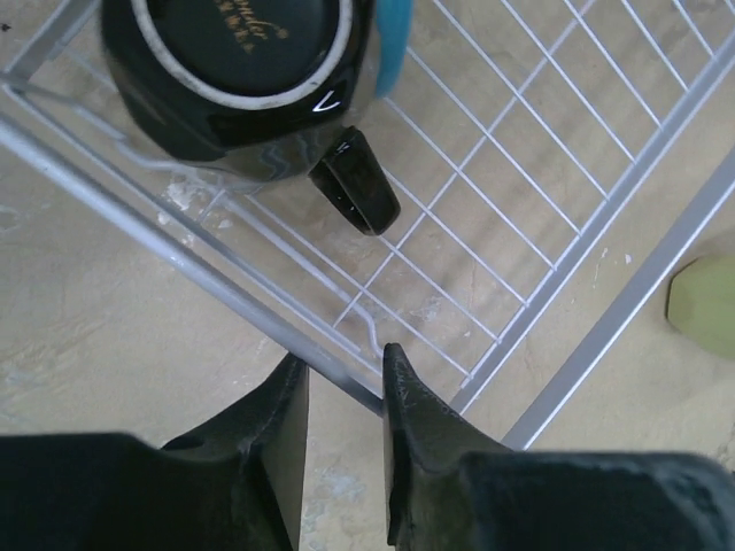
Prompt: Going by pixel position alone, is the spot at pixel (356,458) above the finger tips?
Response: No.

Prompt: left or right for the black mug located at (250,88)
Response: Left.

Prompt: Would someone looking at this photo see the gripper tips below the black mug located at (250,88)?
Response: Yes.

